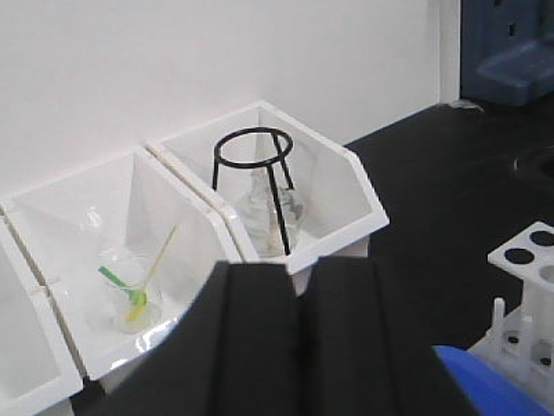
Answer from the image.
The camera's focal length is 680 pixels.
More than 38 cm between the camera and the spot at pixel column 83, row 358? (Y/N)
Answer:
Y
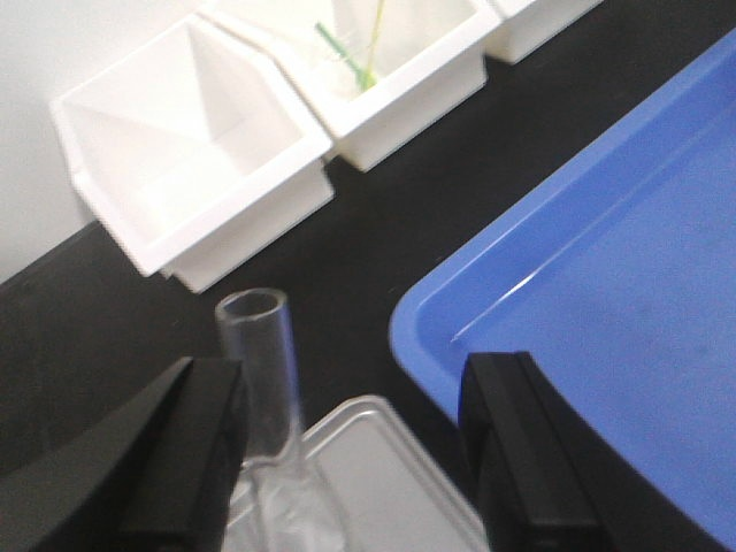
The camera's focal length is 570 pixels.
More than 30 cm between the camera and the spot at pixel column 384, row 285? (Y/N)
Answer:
Y
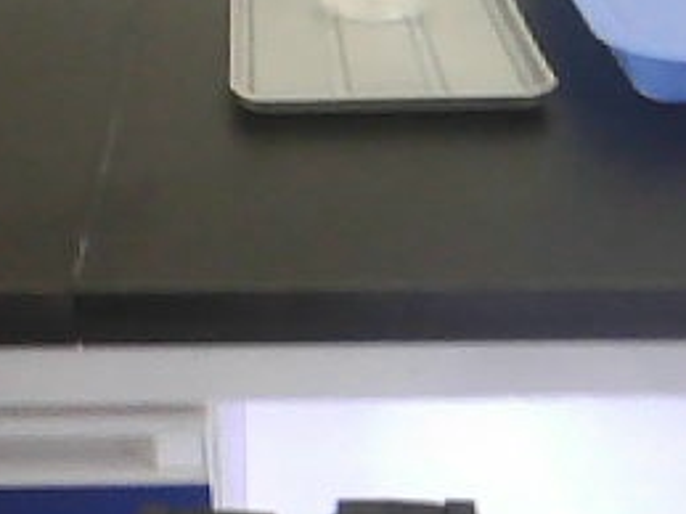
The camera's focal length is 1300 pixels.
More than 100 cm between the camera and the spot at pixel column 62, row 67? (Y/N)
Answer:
N
